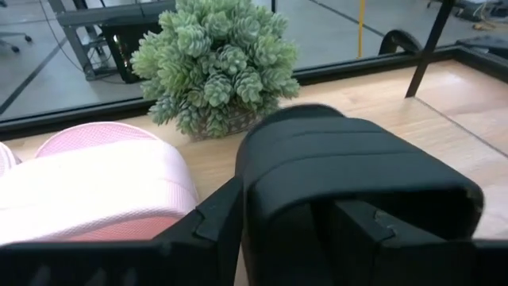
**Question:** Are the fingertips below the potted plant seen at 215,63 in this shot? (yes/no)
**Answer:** Yes.

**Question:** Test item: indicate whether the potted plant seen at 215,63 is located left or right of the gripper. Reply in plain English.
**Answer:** In the photo, the potted plant seen at 215,63 is found to the left of the gripper.

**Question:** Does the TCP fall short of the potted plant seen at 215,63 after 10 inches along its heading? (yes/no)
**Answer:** No.

